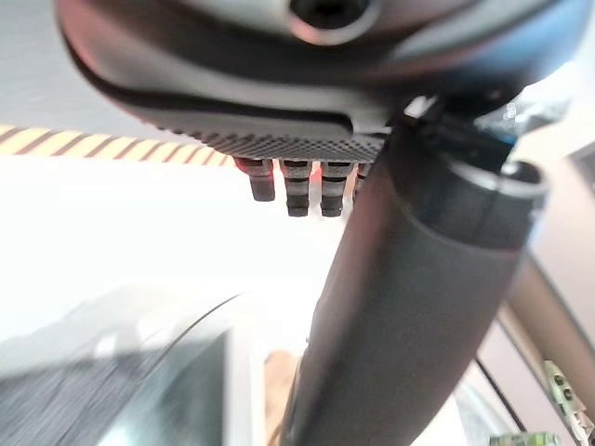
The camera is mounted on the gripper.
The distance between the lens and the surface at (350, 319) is 7 centimetres.
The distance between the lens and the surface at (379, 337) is 7 centimetres.
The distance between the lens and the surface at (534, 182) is 5 centimetres.
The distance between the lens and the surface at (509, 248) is 6 centimetres.
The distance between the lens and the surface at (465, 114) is 5 centimetres.
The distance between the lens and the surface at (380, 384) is 7 centimetres.
